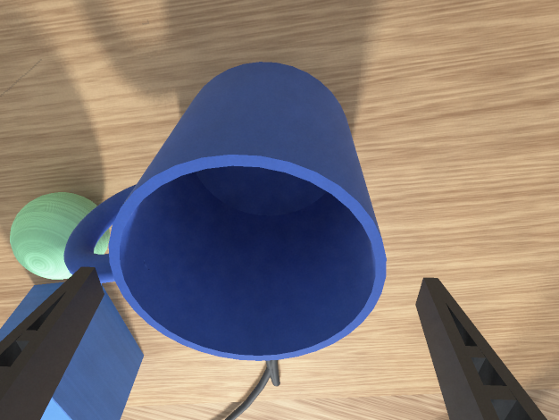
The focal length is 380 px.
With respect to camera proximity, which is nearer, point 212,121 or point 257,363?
point 212,121

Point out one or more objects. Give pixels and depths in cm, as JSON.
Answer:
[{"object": "mug", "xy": [245, 224], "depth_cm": 19.2}, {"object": "ball", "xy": [50, 232], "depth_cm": 17.1}, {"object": "block", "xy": [91, 365], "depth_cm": 22.1}]

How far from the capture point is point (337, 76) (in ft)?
0.54

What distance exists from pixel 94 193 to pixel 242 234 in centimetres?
8.4

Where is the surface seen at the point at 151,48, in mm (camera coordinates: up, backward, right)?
(67, -160, -53)

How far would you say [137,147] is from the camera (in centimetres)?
18.6

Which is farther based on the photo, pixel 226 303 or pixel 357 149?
pixel 357 149

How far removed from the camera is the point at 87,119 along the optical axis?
0.18m

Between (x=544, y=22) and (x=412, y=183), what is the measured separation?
82mm

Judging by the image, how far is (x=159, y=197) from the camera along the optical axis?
5.60 inches

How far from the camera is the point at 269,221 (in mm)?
197

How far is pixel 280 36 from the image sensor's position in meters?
0.15

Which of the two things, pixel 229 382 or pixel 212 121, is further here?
pixel 229 382

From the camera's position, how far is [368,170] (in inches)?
7.42

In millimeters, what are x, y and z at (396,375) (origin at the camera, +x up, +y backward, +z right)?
(-122, -284, 86)

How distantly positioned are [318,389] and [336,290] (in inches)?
7.62

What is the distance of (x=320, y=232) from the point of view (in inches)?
6.79

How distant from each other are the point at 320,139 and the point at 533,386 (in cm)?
29.2
